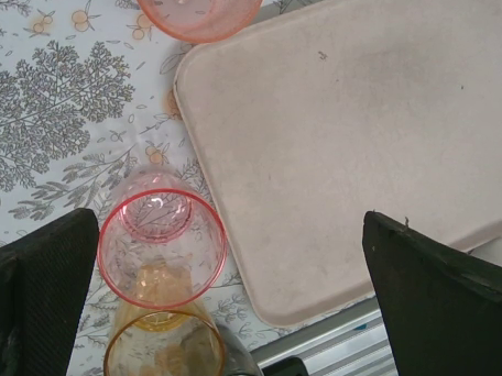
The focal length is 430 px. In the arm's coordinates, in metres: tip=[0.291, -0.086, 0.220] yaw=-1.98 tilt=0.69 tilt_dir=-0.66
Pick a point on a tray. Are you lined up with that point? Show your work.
Tray: at (413, 98)
Where the gripper would land if lowered vertically: (179, 137)
Error right in the image ~ 0.210 m
Error up in the image ~ 0.029 m
Image right, in the arm's axes = (cos(yaw), sin(yaw)) = (cos(-1.98), sin(-1.98)) = (-0.398, -0.917)
Image up, in the arm's axes = (-sin(yaw), cos(yaw)) = (0.917, -0.398)
Move = error right * image right + error up * image up = 0.210 * (-0.398, -0.917) + 0.029 * (0.917, -0.398) = (-0.057, -0.204) m
Goal = tip + move = (0.291, -0.086) + (-0.057, -0.204) = (0.234, -0.290) m
Distance to move = sqrt((-0.057)**2 + (-0.204)**2) = 0.212 m
Lined up (within 0.02 m)? 0.212 >= 0.02, so no
